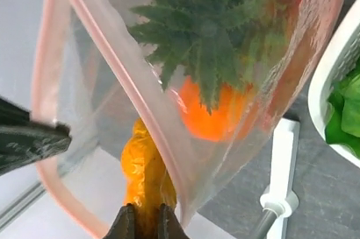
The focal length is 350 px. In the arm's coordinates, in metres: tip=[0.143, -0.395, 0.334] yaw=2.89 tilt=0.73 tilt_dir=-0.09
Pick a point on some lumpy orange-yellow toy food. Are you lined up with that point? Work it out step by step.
Lumpy orange-yellow toy food: pixel (147, 175)
Spot straight below the gripper: (170, 189)
Error right in the picture ≈ -0.007 m
Error up in the picture ≈ 0.014 m
Picture right, in the arm's axes = (cos(yaw), sin(yaw)) = (cos(2.89), sin(2.89)) = (-0.969, 0.249)
Picture up, in the arm's axes = (-sin(yaw), cos(yaw)) = (-0.249, -0.969)
Move = error right × picture right + error up × picture up = -0.007 × (-0.969, 0.249) + 0.014 × (-0.249, -0.969) = (0.003, -0.015) m
New position = tip + move = (0.143, -0.395) + (0.003, -0.015) = (0.146, -0.410) m
Distance to move = √(0.003² + (-0.015)²) = 0.015 m
Lined up (within 0.02 m)? 0.015 < 0.02, so yes
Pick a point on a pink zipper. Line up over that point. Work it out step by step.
Pink zipper: pixel (98, 44)
Spot straight below the gripper: (170, 189)
Error right in the picture ≈ -0.046 m
Error up in the picture ≈ 0.050 m
Picture right, in the arm's axes = (cos(yaw), sin(yaw)) = (cos(2.89), sin(2.89)) = (-0.969, 0.249)
Picture up, in the arm's axes = (-sin(yaw), cos(yaw)) = (-0.249, -0.969)
Move = error right × picture right + error up × picture up = -0.046 × (-0.969, 0.249) + 0.050 × (-0.249, -0.969) = (0.032, -0.060) m
New position = tip + move = (0.143, -0.395) + (0.032, -0.060) = (0.175, -0.455) m
Distance to move = √(0.032² + (-0.060)²) = 0.068 m
Already lined up (within 0.02 m)? 0.068 ≥ 0.02, so no
